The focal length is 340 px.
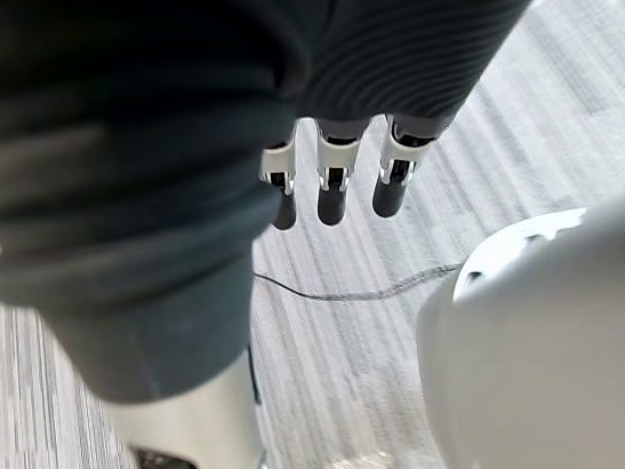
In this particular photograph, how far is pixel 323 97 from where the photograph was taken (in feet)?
0.271

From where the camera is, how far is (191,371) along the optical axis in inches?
2.38

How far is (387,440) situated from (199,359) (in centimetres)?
67.2

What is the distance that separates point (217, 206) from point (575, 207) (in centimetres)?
67.7

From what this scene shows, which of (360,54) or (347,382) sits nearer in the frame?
(360,54)

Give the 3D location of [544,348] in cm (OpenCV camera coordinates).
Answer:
(11.9, 5.9, 17.9)

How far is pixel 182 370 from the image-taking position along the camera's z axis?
6.0 cm

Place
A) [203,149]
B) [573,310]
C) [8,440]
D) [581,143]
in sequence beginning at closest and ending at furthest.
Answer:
[203,149]
[573,310]
[581,143]
[8,440]

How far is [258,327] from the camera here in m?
0.764

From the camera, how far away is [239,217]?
6.4 cm

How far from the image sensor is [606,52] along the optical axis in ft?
1.965

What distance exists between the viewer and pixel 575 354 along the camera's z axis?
169 millimetres

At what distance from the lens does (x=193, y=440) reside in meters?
0.062

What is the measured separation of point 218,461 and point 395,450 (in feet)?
2.165

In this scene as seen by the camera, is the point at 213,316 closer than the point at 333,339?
Yes

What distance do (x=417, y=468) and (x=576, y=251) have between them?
607 mm

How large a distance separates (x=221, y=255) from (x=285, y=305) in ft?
2.312

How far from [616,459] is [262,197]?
0.646ft

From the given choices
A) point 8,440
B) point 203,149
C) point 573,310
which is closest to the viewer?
point 203,149

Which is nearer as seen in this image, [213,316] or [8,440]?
[213,316]

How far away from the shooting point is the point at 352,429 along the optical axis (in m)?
0.642

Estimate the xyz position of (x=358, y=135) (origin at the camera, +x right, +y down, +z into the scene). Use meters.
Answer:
(0.017, -0.037, 0.134)

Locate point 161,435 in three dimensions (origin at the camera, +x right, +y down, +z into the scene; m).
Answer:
(-0.027, 0.036, 0.061)
